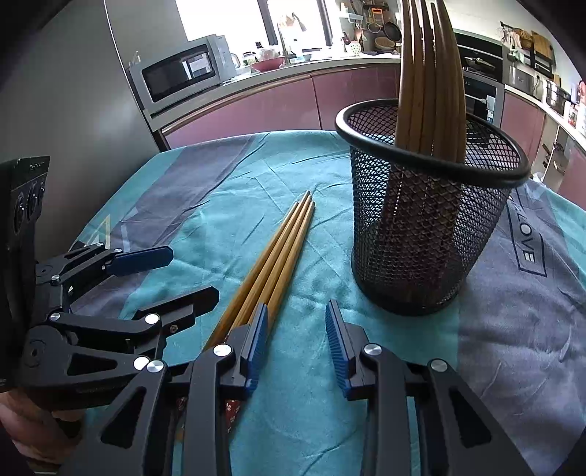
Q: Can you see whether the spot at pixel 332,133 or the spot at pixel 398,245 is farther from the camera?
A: the spot at pixel 332,133
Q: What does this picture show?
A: Black robotic grippers reach over a table with a teal and grey patterned cloth, where wooden sticks lie beside a black mesh cup holding more sticks, with a kitchen in the background.
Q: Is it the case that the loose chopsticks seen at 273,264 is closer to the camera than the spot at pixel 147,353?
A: no
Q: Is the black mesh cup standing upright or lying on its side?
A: Standing upright
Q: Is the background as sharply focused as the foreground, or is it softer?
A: The background looks slightly softer than the foreground.
